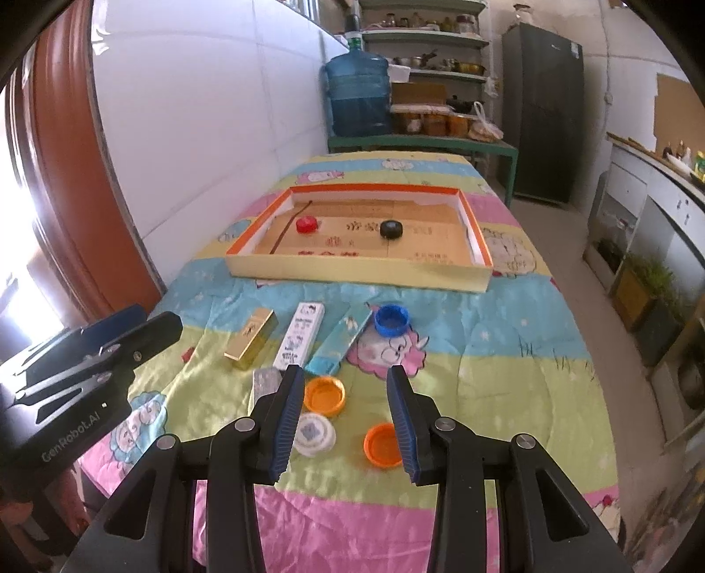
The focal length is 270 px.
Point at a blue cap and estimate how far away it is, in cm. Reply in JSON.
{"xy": [390, 317], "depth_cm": 24.3}
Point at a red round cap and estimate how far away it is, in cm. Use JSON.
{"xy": [307, 223], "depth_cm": 36.0}
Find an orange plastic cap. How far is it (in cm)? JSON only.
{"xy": [380, 446], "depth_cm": 16.0}
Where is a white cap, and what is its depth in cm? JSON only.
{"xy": [314, 436], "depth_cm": 16.0}
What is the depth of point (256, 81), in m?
0.441
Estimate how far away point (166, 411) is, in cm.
18.5
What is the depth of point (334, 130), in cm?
101.8
